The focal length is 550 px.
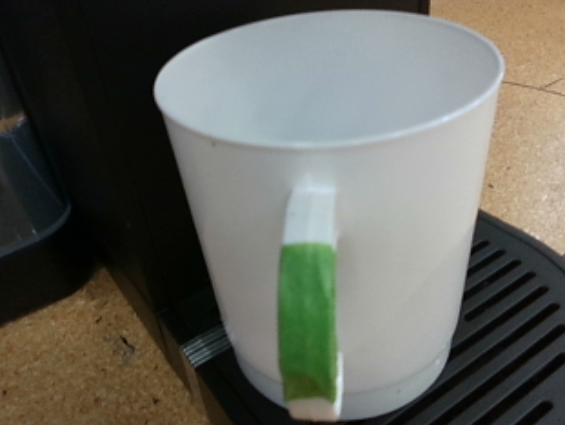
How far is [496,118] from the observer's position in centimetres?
32.5

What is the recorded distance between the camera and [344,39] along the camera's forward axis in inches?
5.72

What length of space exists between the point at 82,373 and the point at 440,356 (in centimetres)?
12.7

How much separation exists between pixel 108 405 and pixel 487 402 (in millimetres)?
121

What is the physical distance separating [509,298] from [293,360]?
0.371 ft

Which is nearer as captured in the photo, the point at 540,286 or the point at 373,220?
the point at 373,220

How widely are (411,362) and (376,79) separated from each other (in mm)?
73

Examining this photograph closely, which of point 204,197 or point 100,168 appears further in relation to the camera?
point 100,168

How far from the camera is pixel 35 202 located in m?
0.21

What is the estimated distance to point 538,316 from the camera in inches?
6.43

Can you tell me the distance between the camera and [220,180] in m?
0.10

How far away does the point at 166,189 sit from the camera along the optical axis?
16.0 cm

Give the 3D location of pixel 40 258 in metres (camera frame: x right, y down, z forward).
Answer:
(-0.094, 0.018, 0.219)

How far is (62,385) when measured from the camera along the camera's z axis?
196 millimetres

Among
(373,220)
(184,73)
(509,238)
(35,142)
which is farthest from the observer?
(35,142)

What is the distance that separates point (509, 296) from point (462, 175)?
8.0cm

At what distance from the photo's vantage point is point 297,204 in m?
0.09

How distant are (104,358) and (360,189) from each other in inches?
5.75

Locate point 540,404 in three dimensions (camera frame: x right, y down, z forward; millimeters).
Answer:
(66, 49, 141)

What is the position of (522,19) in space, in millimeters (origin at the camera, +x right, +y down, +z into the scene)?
(197, -159, 457)

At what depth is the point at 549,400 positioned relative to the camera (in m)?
0.14

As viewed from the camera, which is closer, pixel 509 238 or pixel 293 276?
pixel 293 276

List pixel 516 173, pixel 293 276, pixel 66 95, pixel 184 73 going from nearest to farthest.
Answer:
pixel 293 276
pixel 184 73
pixel 66 95
pixel 516 173
